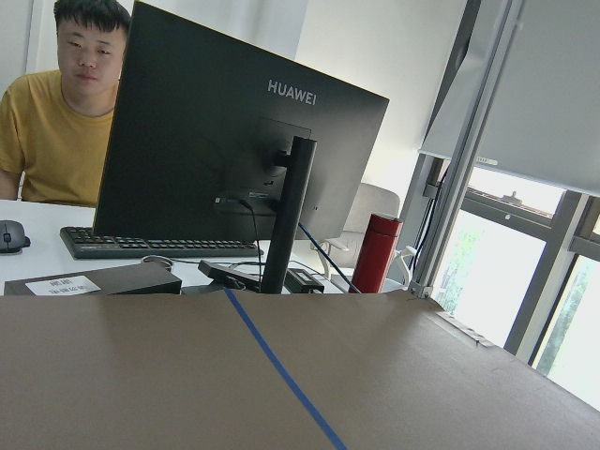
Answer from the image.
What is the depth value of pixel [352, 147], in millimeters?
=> 811
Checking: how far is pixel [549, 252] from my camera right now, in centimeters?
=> 202.0
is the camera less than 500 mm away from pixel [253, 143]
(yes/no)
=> No.
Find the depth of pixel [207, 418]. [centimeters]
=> 38.5
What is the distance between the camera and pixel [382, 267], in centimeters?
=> 83.2
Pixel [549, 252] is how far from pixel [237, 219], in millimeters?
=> 1822
